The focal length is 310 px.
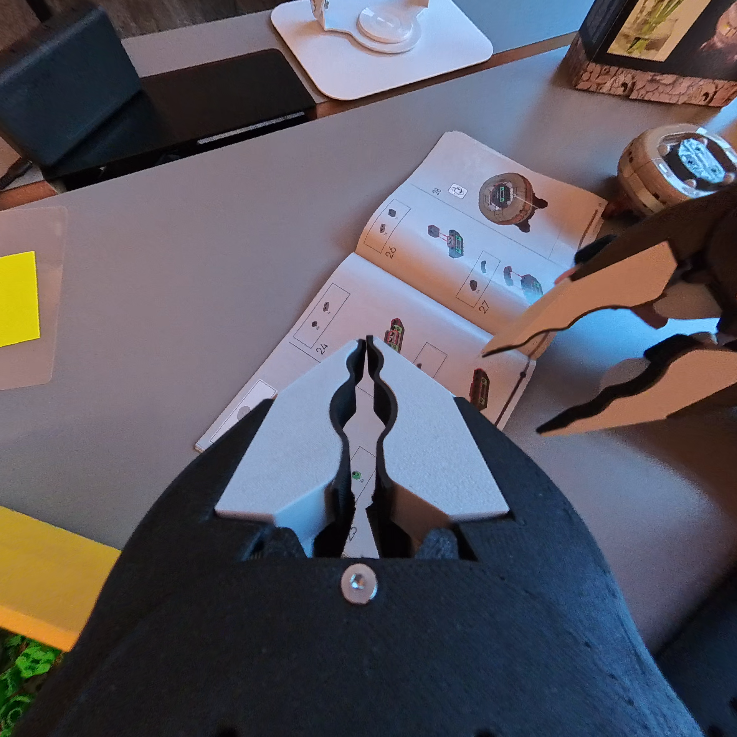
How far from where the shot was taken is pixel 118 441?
20.7cm

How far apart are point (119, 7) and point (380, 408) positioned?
7.749ft

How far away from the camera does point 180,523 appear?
6.3 centimetres

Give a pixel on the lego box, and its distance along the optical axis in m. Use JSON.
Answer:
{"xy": [658, 52], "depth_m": 0.325}

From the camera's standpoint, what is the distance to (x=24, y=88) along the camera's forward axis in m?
0.229

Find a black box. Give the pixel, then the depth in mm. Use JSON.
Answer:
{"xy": [60, 80], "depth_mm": 244}

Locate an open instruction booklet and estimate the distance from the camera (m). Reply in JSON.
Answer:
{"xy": [418, 279], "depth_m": 0.257}

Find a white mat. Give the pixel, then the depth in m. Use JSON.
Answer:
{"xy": [438, 60], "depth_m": 0.352}

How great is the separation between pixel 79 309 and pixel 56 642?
0.222m

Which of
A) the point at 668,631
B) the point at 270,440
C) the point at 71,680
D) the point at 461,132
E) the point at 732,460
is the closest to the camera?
the point at 71,680

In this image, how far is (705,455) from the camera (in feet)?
0.785

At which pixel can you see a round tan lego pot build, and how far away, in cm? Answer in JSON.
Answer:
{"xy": [674, 171], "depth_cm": 26.3}

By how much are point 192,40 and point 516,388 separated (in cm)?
48.5

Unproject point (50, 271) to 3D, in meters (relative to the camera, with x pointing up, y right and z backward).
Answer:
(0.075, -0.246, -0.239)

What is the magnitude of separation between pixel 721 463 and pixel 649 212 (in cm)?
21.3

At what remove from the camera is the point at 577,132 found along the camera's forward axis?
34.0cm

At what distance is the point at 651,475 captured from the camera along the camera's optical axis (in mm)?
231

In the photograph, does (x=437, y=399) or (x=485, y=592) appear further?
(x=437, y=399)

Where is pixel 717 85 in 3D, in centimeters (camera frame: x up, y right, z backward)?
(31.9, 39.3, -34.8)

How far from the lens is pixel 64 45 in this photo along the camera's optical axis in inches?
9.34

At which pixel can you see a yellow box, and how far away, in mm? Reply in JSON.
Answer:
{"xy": [40, 566], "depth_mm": 134}

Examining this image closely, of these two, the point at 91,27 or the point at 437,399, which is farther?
the point at 91,27

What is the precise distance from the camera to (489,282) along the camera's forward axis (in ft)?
0.832
